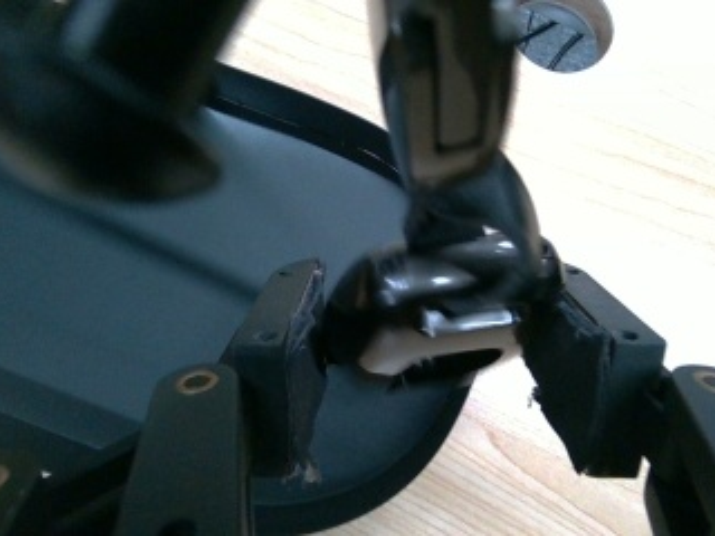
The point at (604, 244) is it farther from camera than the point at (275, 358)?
Yes
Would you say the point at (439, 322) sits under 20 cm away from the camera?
Yes
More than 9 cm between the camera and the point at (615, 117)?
Yes
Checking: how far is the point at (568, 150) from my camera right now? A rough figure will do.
Approximately 21 cm
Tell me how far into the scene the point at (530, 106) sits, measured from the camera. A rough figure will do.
Approximately 21 cm
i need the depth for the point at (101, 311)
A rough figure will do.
Approximately 20 cm
